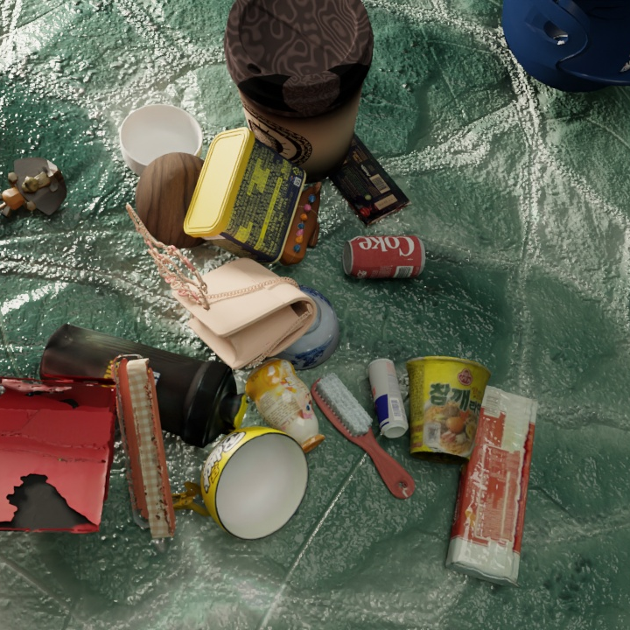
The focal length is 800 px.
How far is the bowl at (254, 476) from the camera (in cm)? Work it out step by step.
Edge pixels: (253, 426), (253, 539)
Actual size ≈ 12.0 cm
Apparent size = 539 − 426 = 113 px
Distance from the camera = focal length × actual size / apparent size = 800 × 12.0 / 113 = 85.0 cm
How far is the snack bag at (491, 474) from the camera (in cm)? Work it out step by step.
Edge pixels: (511, 393), (479, 578)
Actual size ≈ 21.7 cm
Apparent size = √((511 − 479)² + (578 − 393)²) = 188 px
Distance from the camera = focal length × actual size / apparent size = 800 × 21.7 / 188 = 92.3 cm
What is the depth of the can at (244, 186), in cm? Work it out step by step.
Edge pixels: (248, 128), (209, 240)
Actual size ≈ 14.4 cm
Apparent size = √((248 − 209)² + (240 − 128)²) = 119 px
Distance from the camera = focal length × actual size / apparent size = 800 × 14.4 / 119 = 96.8 cm
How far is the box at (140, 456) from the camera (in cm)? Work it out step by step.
Edge pixels: (130, 354), (158, 538)
Actual size ≈ 18.9 cm
Apparent size = √((158 − 130)² + (538 − 354)²) = 186 px
Distance from the camera = focal length × actual size / apparent size = 800 × 18.9 / 186 = 81.3 cm
